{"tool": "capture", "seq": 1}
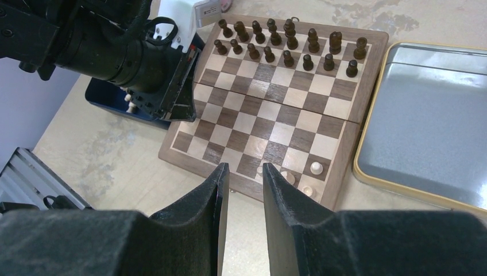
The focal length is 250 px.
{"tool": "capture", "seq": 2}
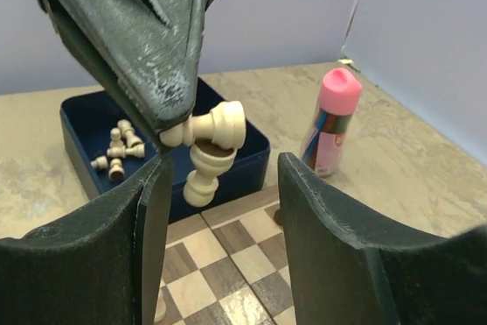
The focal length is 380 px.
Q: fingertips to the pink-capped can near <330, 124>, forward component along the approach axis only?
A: Looks like 17.5 cm.
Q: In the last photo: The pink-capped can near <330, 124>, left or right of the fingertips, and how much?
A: Should be 11.3 cm right.
